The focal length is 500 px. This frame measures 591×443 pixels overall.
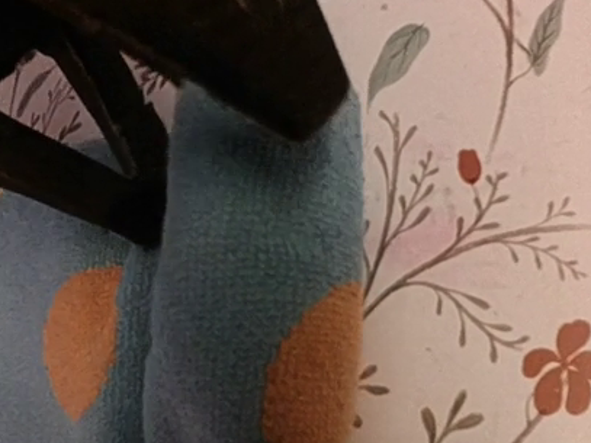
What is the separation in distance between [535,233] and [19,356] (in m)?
0.147

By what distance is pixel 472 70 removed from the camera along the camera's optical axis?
0.364 feet

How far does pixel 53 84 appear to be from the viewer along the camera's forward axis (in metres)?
0.179

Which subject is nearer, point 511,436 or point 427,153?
point 511,436

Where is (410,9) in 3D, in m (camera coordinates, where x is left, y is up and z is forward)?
(-0.031, 0.057, 0.123)

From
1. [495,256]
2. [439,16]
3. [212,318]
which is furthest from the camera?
[439,16]

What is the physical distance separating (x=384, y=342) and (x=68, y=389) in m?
0.082

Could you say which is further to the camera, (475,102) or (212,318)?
(475,102)

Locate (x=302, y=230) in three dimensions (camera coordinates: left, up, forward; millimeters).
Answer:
(-1, -1, 81)

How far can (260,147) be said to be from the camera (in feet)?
0.275

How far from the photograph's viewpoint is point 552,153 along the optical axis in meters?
0.098

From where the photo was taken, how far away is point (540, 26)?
10.7 cm

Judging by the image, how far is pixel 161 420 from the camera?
0.085 m

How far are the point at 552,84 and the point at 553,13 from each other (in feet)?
0.071

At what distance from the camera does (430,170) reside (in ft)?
0.356

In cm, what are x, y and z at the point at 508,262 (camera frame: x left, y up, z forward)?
(-4.4, -0.8, 9.6)

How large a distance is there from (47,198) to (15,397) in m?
0.081

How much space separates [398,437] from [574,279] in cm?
4.9

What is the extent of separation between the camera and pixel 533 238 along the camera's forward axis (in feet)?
0.313

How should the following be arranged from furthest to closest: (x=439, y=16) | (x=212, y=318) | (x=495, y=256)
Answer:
(x=439, y=16) → (x=495, y=256) → (x=212, y=318)

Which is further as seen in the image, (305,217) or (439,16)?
(439,16)

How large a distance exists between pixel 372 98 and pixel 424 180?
1.03 inches

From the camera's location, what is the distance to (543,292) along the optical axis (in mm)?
91
